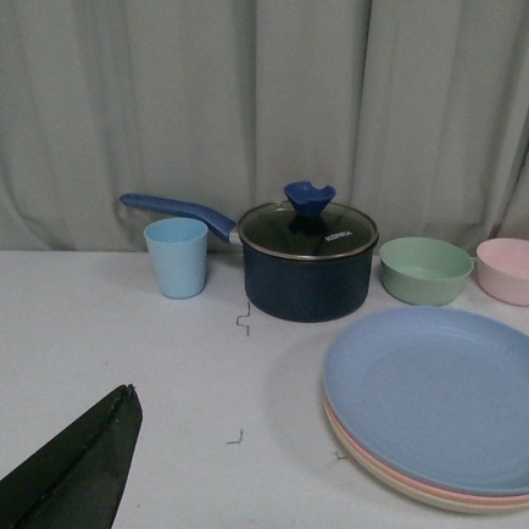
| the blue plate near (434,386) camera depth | 46.3 centimetres. |
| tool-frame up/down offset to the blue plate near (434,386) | Down by 24.4 centimetres. |
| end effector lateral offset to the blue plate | Right by 13.5 centimetres. |
